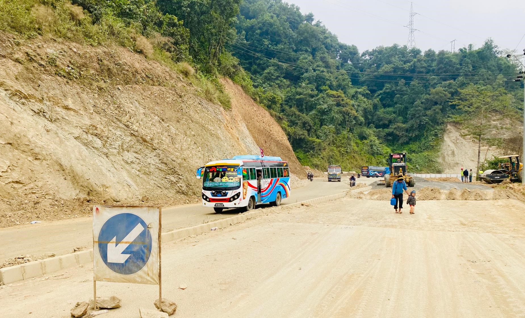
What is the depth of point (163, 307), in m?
4.980
